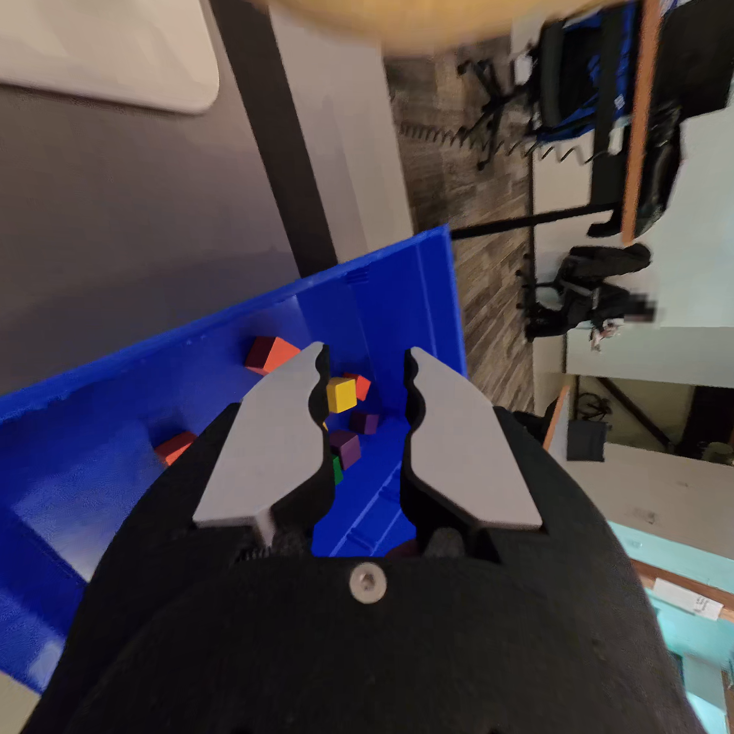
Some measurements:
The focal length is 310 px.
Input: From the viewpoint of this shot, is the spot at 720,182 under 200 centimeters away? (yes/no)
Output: No.
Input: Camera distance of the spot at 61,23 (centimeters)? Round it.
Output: 14 centimeters.
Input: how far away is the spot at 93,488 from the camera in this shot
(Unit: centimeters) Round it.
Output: 16 centimeters.
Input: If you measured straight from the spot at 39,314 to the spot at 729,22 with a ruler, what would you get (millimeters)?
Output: 1731 millimeters.
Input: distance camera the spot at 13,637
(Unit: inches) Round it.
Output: 4 inches.
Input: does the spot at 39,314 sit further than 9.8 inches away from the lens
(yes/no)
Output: No.
